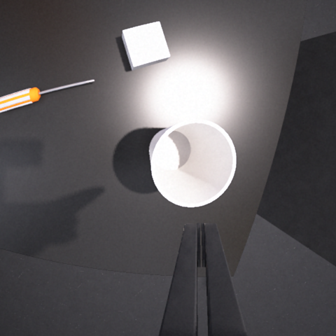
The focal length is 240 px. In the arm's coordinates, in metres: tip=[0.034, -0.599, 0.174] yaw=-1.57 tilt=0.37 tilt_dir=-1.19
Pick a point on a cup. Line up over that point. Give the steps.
Cup: pixel (192, 162)
Spot straight below the gripper: (158, 174)
Error right in the image: about 0.050 m
Error up in the image: about 0.001 m
Image right, in the arm's axes = (cos(yaw), sin(yaw)) = (cos(-1.57), sin(-1.57)) = (0.001, -1.000)
Image up, in the arm's axes = (-sin(yaw), cos(yaw)) = (1.000, 0.001)
Move = error right * image right + error up * image up = 0.050 * (0.001, -1.000) + 0.001 * (1.000, 0.001) = (0.001, -0.050) m
Goal = tip + move = (0.034, -0.599) + (0.001, -0.050) = (0.035, -0.649) m
Length of the move = sqrt(0.001^2 + (-0.050)^2) = 0.050 m
Lined up already (within 0.02 m)? 0.050 >= 0.02, so no
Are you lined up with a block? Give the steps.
Block: pixel (145, 45)
Spot straight below the gripper: (158, 174)
Error right in the image: about -0.005 m
Error up in the image: about 0.140 m
Image right, in the arm's axes = (cos(yaw), sin(yaw)) = (cos(-1.57), sin(-1.57)) = (0.001, -1.000)
Image up, in the arm's axes = (-sin(yaw), cos(yaw)) = (1.000, 0.001)
Move = error right * image right + error up * image up = -0.005 * (0.001, -1.000) + 0.140 * (1.000, 0.001) = (0.140, 0.005) m
Goal = tip + move = (0.034, -0.599) + (0.140, 0.005) = (0.174, -0.594) m
Length of the move = sqrt(0.140^2 + 0.005^2) = 0.140 m
Lined up (within 0.02 m)? 0.140 >= 0.02, so no
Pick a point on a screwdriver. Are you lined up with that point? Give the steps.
Screwdriver: pixel (26, 97)
Spot straight below the gripper: (158, 174)
Error right in the image: about -0.144 m
Error up in the image: about 0.093 m
Image right, in the arm's axes = (cos(yaw), sin(yaw)) = (cos(-1.57), sin(-1.57)) = (0.001, -1.000)
Image up, in the arm's axes = (-sin(yaw), cos(yaw)) = (1.000, 0.001)
Move = error right * image right + error up * image up = -0.144 * (0.001, -1.000) + 0.093 * (1.000, 0.001) = (0.093, 0.144) m
Goal = tip + move = (0.034, -0.599) + (0.093, 0.144) = (0.127, -0.455) m
Length of the move = sqrt(0.093^2 + 0.144^2) = 0.171 m
Lined up (within 0.02 m)? 0.171 >= 0.02, so no
